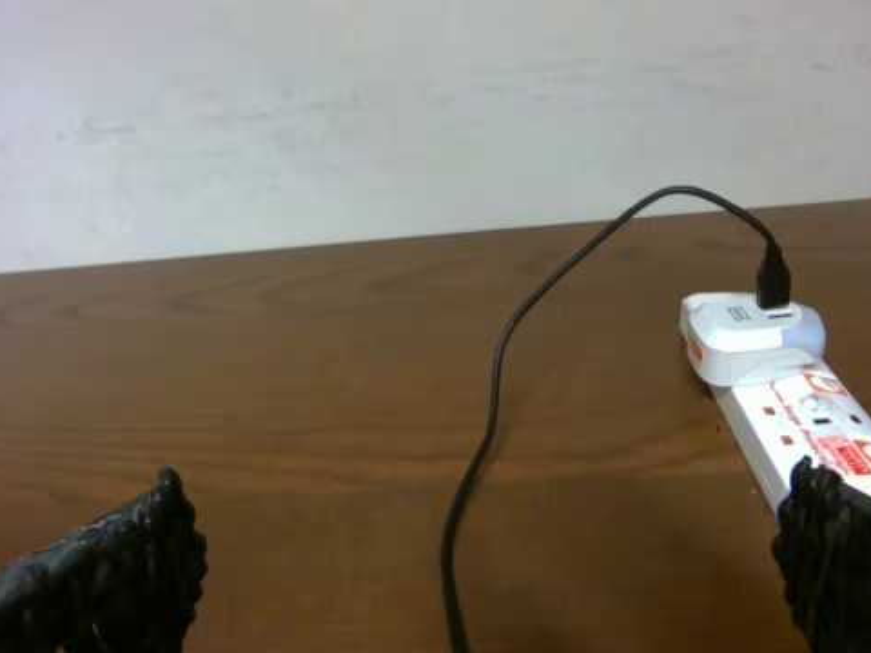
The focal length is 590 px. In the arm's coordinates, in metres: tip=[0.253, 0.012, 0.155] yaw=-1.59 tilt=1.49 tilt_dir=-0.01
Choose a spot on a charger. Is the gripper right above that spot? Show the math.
Charger: pixel (494, 409)
Where the gripper would land: below the picture
Error right in the picture ≈ -0.012 m
Error up in the picture ≈ 0.227 m
Picture right, in the arm's axes = (cos(yaw), sin(yaw)) = (cos(-1.59), sin(-1.59)) = (-0.019, -1.000)
Picture up, in the arm's axes = (-sin(yaw), cos(yaw)) = (1.000, -0.019)
Move = error right × picture right + error up × picture up = -0.012 × (-0.019, -1.000) + 0.227 × (1.000, -0.019) = (0.227, 0.008) m
New position = tip + move = (0.253, 0.012) + (0.227, 0.008) = (0.480, 0.020) m
Distance to move = √(0.227² + 0.008²) = 0.227 m
Lined up (within 0.02 m)? 0.227 ≥ 0.02, so no
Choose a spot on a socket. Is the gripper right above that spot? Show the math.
Socket: pixel (804, 409)
Where the gripper would land: below the picture
Error right in the picture ≈ 0.154 m
Error up in the picture ≈ 0.182 m
Picture right, in the arm's axes = (cos(yaw), sin(yaw)) = (cos(-1.59), sin(-1.59)) = (-0.019, -1.000)
Picture up, in the arm's axes = (-sin(yaw), cos(yaw)) = (1.000, -0.019)
Move = error right × picture right + error up × picture up = 0.154 × (-0.019, -1.000) + 0.182 × (1.000, -0.019) = (0.179, -0.157) m
New position = tip + move = (0.253, 0.012) + (0.179, -0.157) = (0.432, -0.145) m
Distance to move = √(0.179² + (-0.157)²) = 0.238 m
Lined up (within 0.02 m)? 0.238 ≥ 0.02, so no
